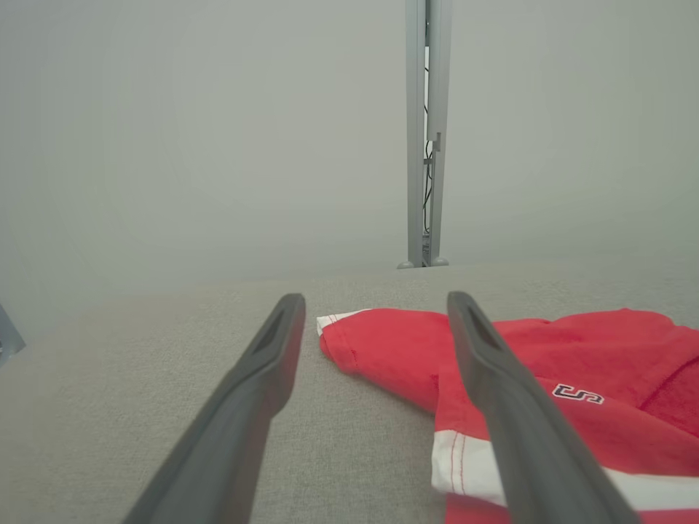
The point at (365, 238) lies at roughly 0.760 meters from the camera.
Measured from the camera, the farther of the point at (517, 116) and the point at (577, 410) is the point at (517, 116).
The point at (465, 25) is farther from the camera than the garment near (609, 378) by 0.387 meters.
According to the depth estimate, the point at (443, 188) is 0.723 meters from the camera.
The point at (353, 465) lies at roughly 0.222 meters from the camera.
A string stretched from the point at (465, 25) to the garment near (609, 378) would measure 0.620 meters.
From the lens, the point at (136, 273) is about 0.813 meters away.
